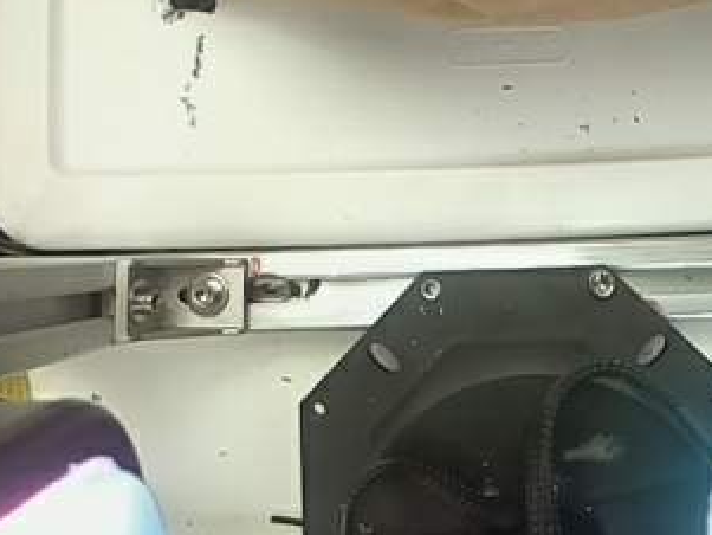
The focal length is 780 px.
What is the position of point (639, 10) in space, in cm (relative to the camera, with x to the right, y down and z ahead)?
(8.5, -7.6, 22.2)

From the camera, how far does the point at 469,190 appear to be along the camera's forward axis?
0.948 feet

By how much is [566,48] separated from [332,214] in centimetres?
10.9

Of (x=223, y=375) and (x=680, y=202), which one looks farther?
(x=223, y=375)

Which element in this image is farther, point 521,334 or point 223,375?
point 223,375

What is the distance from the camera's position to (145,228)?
303mm

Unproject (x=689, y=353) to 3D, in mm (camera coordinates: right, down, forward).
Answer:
(115, 31, 268)

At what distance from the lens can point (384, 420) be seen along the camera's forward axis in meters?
0.277

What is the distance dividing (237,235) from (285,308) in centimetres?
3.3

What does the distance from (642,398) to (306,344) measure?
153 mm

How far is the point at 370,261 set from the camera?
29.1 centimetres

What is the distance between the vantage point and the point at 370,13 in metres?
0.294

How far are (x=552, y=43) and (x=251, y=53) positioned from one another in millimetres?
116

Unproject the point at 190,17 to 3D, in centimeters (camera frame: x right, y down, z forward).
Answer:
(-6.6, -9.7, 30.1)

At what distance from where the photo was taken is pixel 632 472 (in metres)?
0.202

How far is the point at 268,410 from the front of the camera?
0.326 meters

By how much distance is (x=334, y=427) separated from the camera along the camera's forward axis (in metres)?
0.285

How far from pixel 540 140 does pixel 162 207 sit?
0.146 metres

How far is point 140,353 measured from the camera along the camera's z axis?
33.4cm

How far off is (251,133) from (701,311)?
7.10 inches
